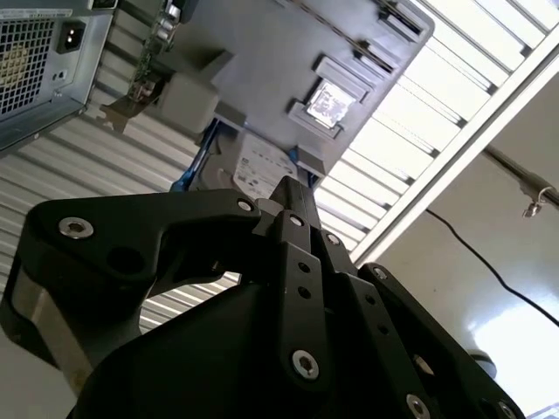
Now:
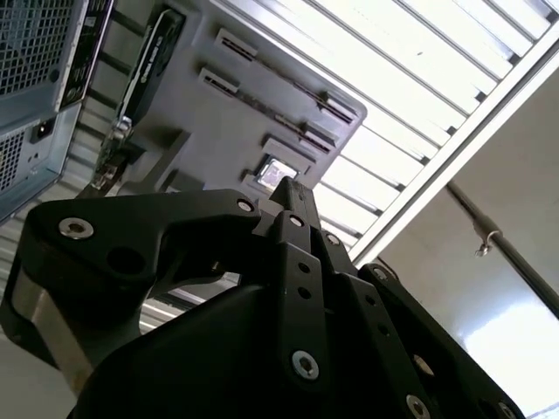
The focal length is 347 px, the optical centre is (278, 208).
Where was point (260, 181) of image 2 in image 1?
[310, 110]
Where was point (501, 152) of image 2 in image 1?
[523, 131]
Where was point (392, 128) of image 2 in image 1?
[459, 50]
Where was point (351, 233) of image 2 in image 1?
[401, 179]
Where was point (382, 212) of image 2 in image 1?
[438, 153]
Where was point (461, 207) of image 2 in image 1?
[503, 168]
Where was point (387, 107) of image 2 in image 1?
[456, 23]
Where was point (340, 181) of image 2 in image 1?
[395, 114]
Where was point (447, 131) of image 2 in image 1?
[521, 52]
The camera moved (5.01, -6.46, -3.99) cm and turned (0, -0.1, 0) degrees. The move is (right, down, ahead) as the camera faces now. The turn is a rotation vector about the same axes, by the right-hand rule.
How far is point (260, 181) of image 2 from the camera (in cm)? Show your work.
Same point in image 1: (310, 110)
Lens distortion: small
Corrected for the turn = (310, 110) rotated by (0, 0.1, 0) degrees = (311, 110)
Disparity in y = 110 − 181 = -71 px
Pixels from centre = 110 − 208 = -98 px
Depth = (focal length × move down − pixels from centre × move ahead) / disparity = (347 × (-6.46) − (-98) × (-3.99)) / (-71) = (-2241.62 − 391.02) / (-71) = -2632.64 / (-71) = 37.1 cm
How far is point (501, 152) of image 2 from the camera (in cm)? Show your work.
Same point in image 1: (523, 131)
Lens distortion: small
Corrected for the turn = (523, 131) rotated by (0, 0.1, 0) degrees = (524, 131)
Disparity in x = 524 − 501 = 23 px
Pixels from centre = 524 − 278 = 246 px
Depth = (focal length × move right − pixels from centre × move ahead) / disparity = (347 × 5.01 − 246 × (-3.99)) / 23 = (1738.47 − (-981.54)) / 23 = 2720.01 / 23 = 118.3 cm
